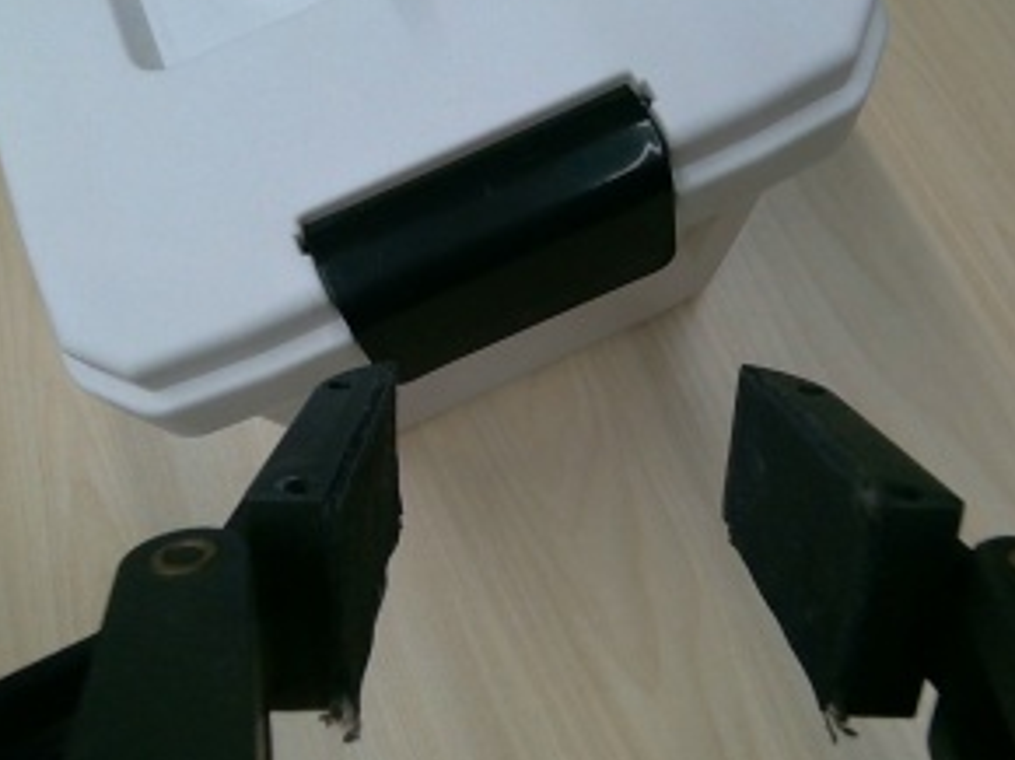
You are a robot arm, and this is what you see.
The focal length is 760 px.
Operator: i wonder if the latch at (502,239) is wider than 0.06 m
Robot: nope
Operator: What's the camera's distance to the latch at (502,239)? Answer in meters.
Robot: around 0.140 m
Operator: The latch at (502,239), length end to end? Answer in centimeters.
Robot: around 6.8 cm
